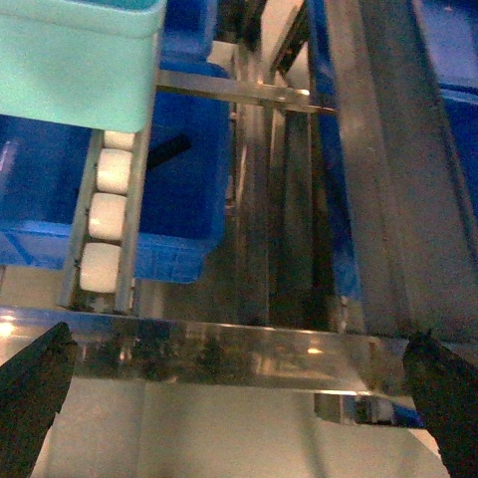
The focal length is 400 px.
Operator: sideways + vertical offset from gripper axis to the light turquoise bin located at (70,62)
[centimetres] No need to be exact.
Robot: left: 9 cm, up: 5 cm
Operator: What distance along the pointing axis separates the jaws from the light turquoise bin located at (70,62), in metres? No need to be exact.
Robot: roughly 0.18 m
